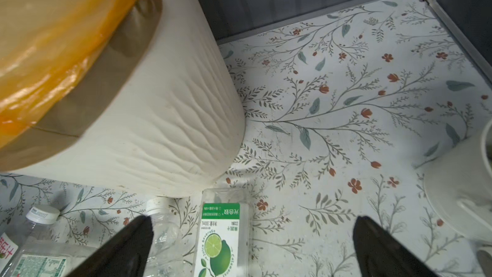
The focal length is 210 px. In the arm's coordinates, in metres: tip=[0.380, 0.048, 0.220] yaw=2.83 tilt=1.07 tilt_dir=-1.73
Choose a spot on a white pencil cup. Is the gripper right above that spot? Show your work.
White pencil cup: pixel (470, 200)
Spot straight below the gripper: (293, 244)
Gap right in the image ≈ 0.158 m
Gap up in the image ≈ 0.025 m
Image right, in the arm's axes = (cos(yaw), sin(yaw)) = (cos(2.83), sin(2.83)) = (-0.952, 0.307)
Image up, in the arm's axes = (-sin(yaw), cos(yaw)) = (-0.307, -0.952)
Move = gap right × image right + gap up × image up = 0.158 × (-0.952, 0.307) + 0.025 × (-0.307, -0.952) = (-0.158, 0.025) m
Target = tip + move = (0.380, 0.048) + (-0.158, 0.025) = (0.222, 0.073) m
Distance to move = √((-0.158)² + 0.025²) = 0.160 m
Lined up (within 0.02 m)? 0.160 ≥ 0.02, so no
